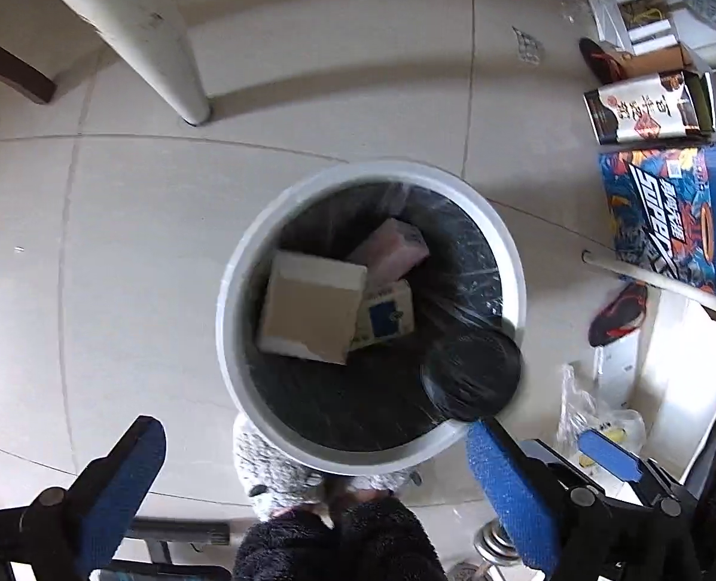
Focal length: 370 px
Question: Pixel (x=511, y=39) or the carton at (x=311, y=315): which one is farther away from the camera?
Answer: pixel (x=511, y=39)

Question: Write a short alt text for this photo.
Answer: Top-down view of a white bin lined with a black bag and holding a few small boxes, with a person in fuzzy slippers standing beside it.

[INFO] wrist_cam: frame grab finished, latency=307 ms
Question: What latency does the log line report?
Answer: The log line reports a latency of 307 ms.

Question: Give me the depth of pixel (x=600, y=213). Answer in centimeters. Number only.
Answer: 64.6

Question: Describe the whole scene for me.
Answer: The camera looks down at a round white bin on a pale tiled floor, with a few small boxes lying on its black liner. Someone in fuzzy slippers and dark fuzzy legwear stands next to it, and blue-padded gripper jaws show at the bottom of the view. Colourful packaging, a plastic bag and dark footwear are on the right.

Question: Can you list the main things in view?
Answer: There is a round bin with boxes inside, a dark round object at its rim, blue-padded gripper jaws, someone's feet in fuzzy slippers, furniture legs, and some boxes and bags on the right.

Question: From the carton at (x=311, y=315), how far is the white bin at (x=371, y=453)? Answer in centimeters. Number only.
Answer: 13.0

